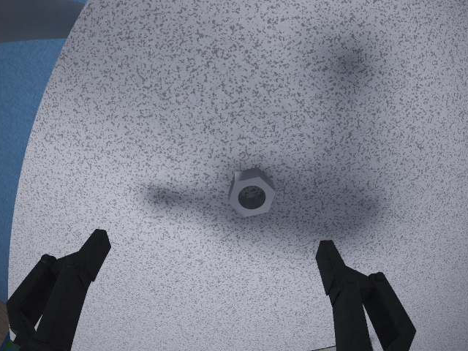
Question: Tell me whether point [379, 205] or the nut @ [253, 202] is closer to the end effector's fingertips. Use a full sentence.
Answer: The hand is nearer to either point [379, 205] or the nut @ [253, 202], and that one is the nut @ [253, 202].

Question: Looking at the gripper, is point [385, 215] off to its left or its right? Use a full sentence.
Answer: Point [385, 215] is positioned to the gripper's right.

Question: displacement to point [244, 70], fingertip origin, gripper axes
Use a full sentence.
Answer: In the tool frame, point [244, 70] is offset from the fingertips by 1.6 cm right, 7.6 cm up and 5.5 cm forward.

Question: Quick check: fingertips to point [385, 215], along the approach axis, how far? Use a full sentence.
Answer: For the fingertips to be even with point [385, 215], the arm must advance 5.4 cm.

